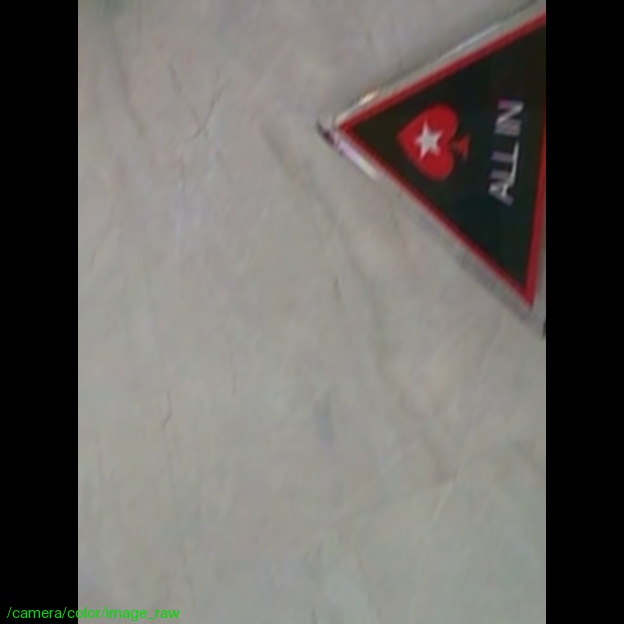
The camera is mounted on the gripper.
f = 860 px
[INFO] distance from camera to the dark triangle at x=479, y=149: 17.0cm
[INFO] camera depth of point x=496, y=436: 19.1cm
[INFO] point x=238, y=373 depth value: 23.8cm
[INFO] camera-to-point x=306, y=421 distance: 22.5cm
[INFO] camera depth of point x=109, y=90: 25.0cm
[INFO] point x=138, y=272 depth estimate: 25.7cm
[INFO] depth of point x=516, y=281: 17.2cm
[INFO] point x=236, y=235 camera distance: 22.9cm
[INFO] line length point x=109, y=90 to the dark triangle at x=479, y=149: 12.8cm
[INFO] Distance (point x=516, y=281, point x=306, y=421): 7.6cm
